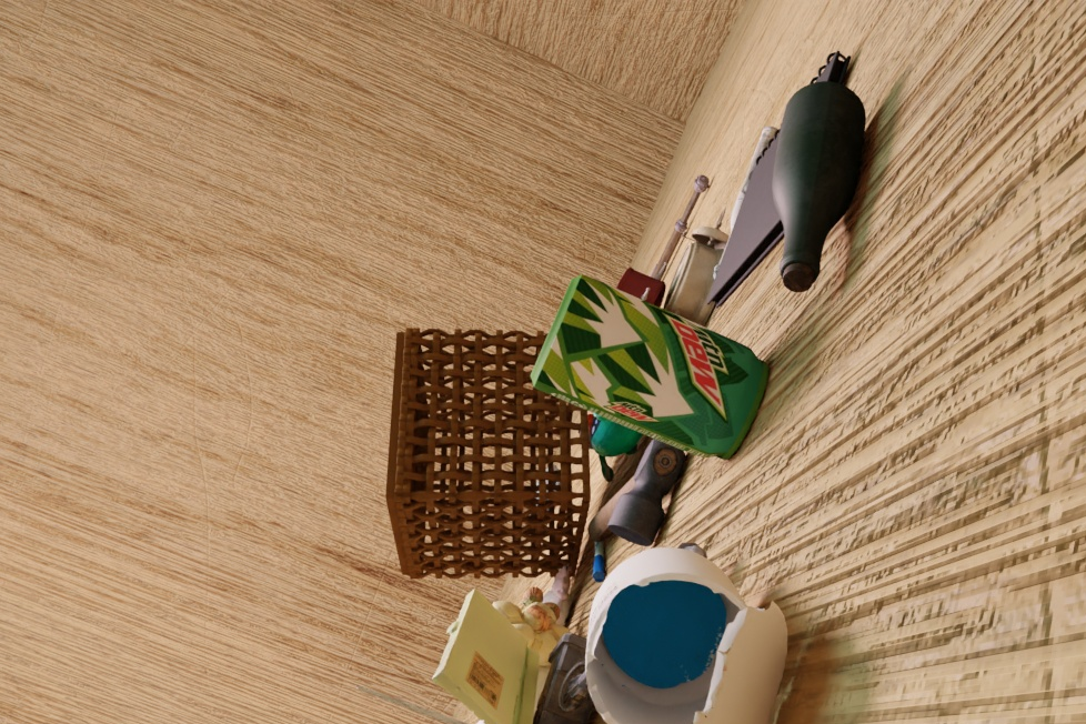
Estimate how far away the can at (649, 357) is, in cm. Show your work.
Opposite edges: (551, 328), (756, 417)
Actual size ≈ 15.0 cm
Size in pixels = sqrt((756 - 551)^2 + (417 - 328)^2) = 223 px
Focal length ≈ 1020 px
Distance from the camera = focal length * actual size / size in pixels = 1020 * 15.0 / 223 = 68.6 cm
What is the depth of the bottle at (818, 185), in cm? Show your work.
Opposite edges: (831, 82), (797, 291)
Actual size ≈ 13.2 cm
Size in pixels = sqrt((831 - 797)^2 + (291 - 82)^2) = 212 px
Distance from the camera = focal length * actual size / size in pixels = 1020 * 13.2 / 212 = 63.5 cm
